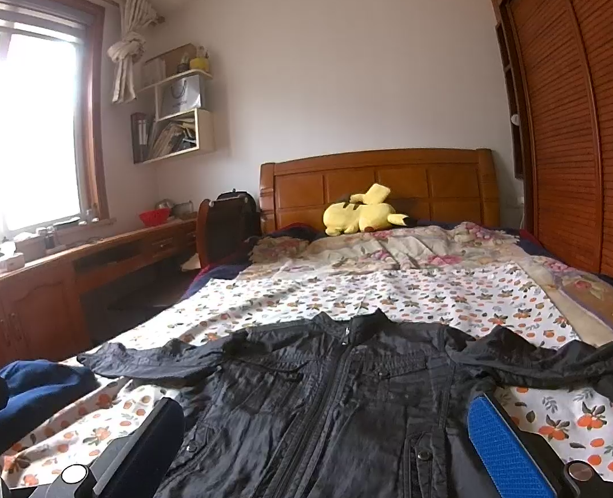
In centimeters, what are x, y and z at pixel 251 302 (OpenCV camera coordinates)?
(-16.4, 15.7, 103.7)

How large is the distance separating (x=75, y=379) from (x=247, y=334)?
1.311ft

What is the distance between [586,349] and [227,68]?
8.531 ft

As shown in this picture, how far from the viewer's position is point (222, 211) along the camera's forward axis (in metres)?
1.709

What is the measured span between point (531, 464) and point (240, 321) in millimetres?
921

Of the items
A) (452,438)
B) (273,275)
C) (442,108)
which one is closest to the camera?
(452,438)

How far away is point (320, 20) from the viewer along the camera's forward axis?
82.76 inches

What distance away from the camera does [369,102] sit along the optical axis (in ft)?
6.993

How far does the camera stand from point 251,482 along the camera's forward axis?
0.332 m

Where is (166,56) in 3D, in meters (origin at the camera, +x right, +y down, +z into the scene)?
(-1.082, -1.515, 2.266)

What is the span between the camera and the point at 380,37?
80.03 inches

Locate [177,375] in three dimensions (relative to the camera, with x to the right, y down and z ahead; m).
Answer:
(-0.246, 0.230, 0.598)

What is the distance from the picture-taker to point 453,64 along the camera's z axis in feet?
6.389

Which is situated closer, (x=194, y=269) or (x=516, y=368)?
(x=516, y=368)

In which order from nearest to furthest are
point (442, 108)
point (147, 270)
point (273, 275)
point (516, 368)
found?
point (516, 368)
point (273, 275)
point (147, 270)
point (442, 108)

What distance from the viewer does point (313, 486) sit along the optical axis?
0.317 metres

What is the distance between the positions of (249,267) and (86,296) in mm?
797

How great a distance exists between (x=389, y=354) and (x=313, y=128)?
1900 millimetres

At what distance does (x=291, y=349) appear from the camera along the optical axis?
707 mm

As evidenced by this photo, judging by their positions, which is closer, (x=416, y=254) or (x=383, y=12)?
(x=416, y=254)

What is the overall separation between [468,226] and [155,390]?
1.680 meters

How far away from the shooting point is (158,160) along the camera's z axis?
7.660 feet

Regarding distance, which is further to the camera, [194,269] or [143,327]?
[194,269]
